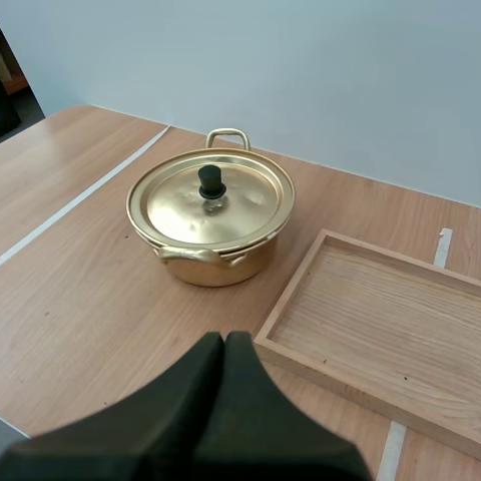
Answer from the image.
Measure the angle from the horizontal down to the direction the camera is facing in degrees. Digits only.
45

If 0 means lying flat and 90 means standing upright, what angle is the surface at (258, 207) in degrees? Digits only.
7

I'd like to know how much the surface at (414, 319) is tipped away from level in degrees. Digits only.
0

